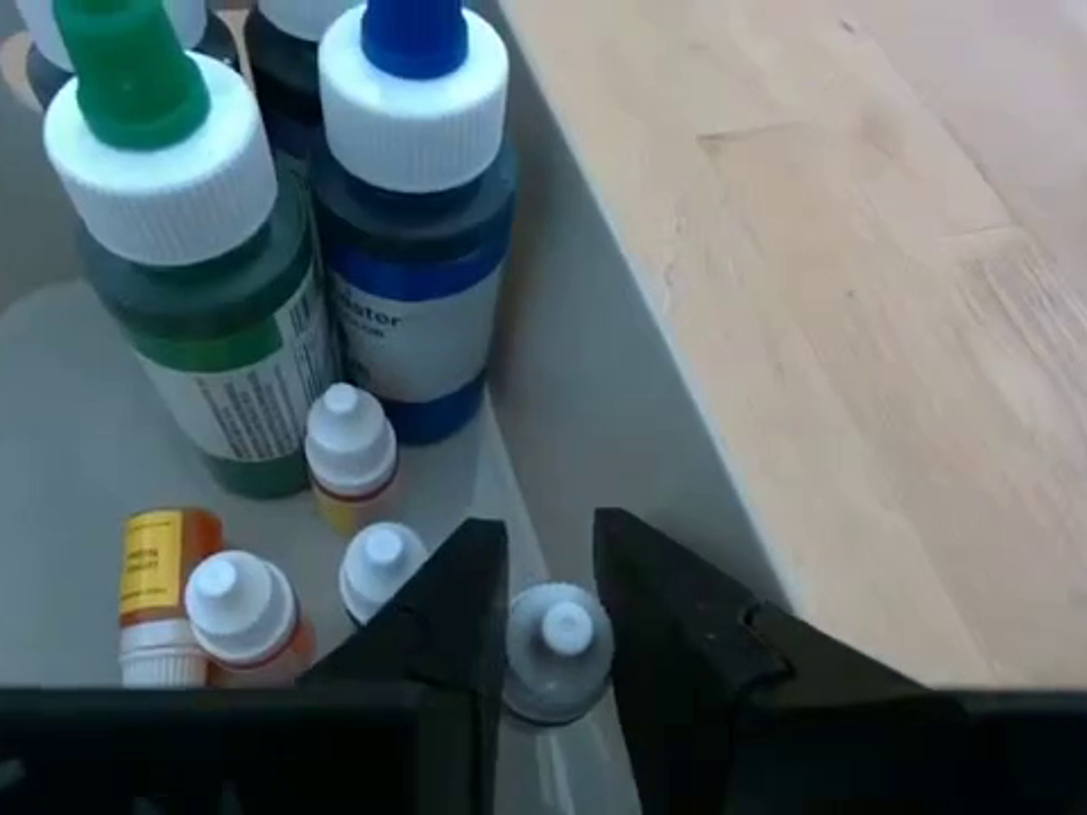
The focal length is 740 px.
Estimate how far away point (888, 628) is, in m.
0.170
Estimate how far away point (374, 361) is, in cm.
14.7
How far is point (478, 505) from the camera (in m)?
0.176
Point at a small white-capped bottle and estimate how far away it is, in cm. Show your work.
Position in the image: (388, 553)
Edges: (343, 598), (408, 529)
Size in the image = √((408 - 343)² + (598 - 529)²) = 95 px
Actual size ≈ 1.7 cm
Distance = focal length × actual size / size in the image = 740 × 1.7 / 95 = 13.2 cm
